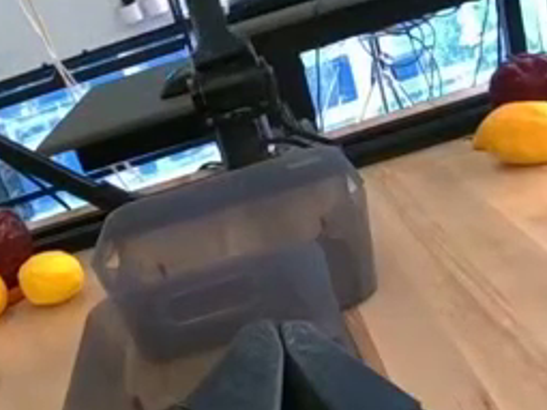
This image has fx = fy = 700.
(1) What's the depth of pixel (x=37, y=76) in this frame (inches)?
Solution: 124.1 inches
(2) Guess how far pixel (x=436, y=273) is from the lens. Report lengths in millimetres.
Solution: 502 millimetres
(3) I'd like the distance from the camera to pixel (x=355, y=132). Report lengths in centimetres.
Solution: 82.0 centimetres
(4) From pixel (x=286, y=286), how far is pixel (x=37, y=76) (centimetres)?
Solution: 301.1 centimetres
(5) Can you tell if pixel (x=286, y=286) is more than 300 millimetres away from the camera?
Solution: yes
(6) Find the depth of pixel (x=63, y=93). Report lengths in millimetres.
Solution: 3184 millimetres
